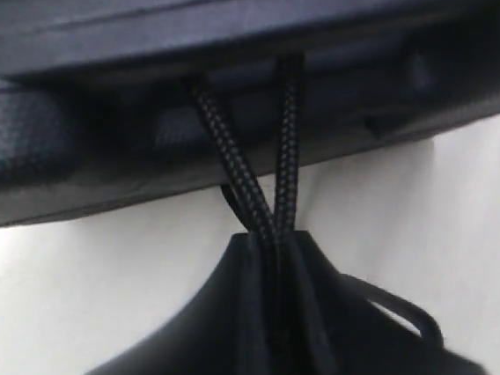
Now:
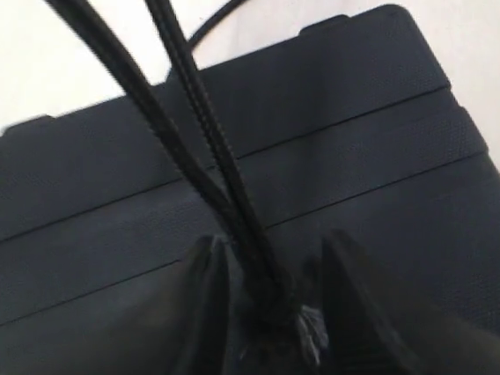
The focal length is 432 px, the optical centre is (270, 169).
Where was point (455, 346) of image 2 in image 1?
on the gripper
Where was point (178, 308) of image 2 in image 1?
on the gripper
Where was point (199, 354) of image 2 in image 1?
on the gripper
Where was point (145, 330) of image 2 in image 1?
on the gripper
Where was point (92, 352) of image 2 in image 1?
on the gripper
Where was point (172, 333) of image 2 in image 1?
on the gripper
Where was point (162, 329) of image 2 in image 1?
on the gripper
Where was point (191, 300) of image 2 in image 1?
on the gripper
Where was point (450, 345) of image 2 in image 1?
on the gripper
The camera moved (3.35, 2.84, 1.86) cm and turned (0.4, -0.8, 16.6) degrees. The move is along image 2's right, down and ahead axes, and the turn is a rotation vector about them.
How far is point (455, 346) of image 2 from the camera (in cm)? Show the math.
Match in image 1: it moves with the camera, so can't triangulate
Estimated depth ≈ 6.2 cm
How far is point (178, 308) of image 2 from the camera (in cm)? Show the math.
Match in image 1: it moves with the camera, so can't triangulate
Estimated depth ≈ 7.9 cm
